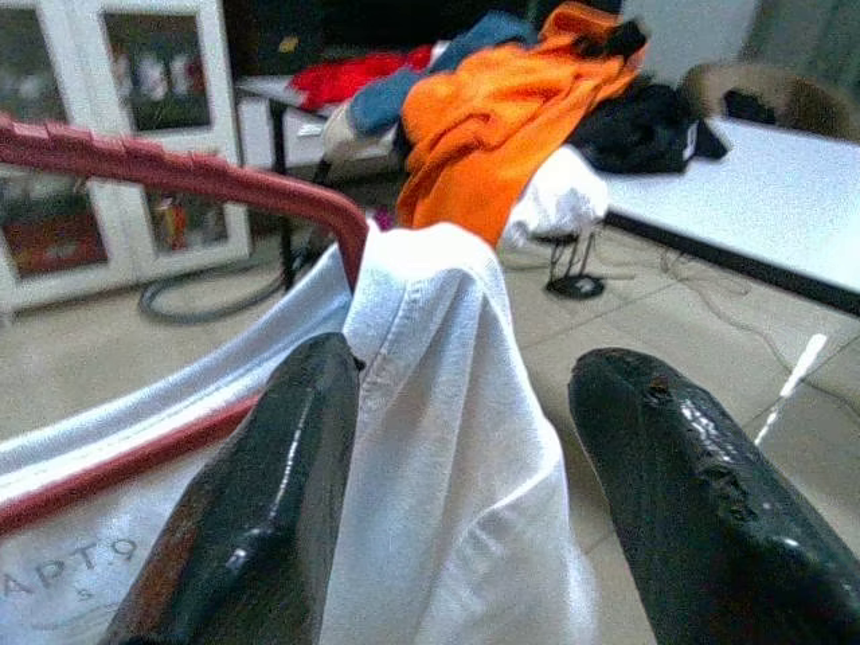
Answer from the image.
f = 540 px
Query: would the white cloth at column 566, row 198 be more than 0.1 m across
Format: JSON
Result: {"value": false}
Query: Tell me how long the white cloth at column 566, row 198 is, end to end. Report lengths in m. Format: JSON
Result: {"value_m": 0.120}
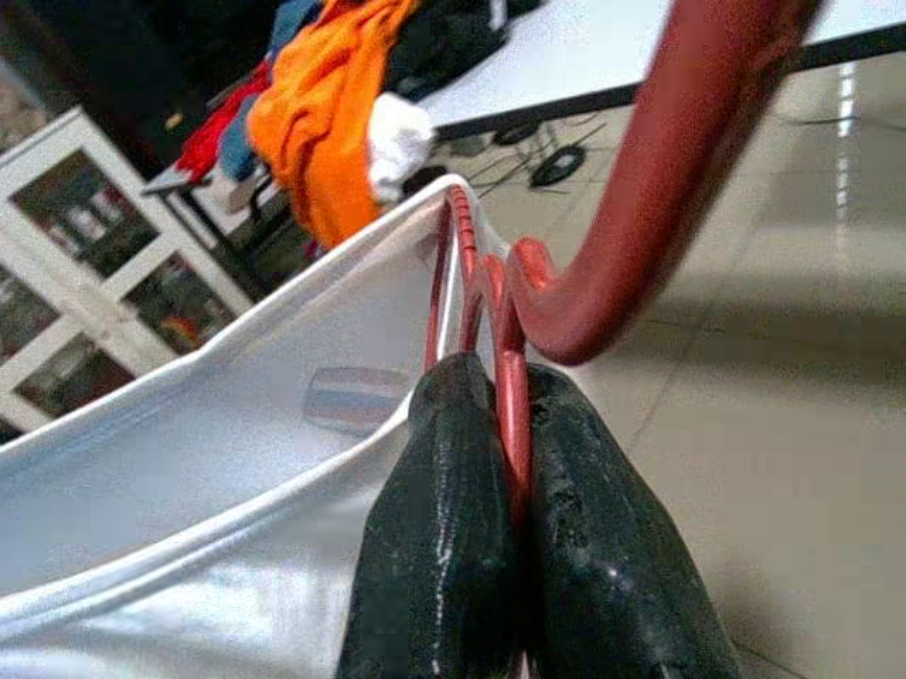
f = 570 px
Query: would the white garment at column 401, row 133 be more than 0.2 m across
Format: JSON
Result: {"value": false}
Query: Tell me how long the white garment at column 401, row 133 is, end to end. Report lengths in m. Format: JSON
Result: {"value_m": 0.126}
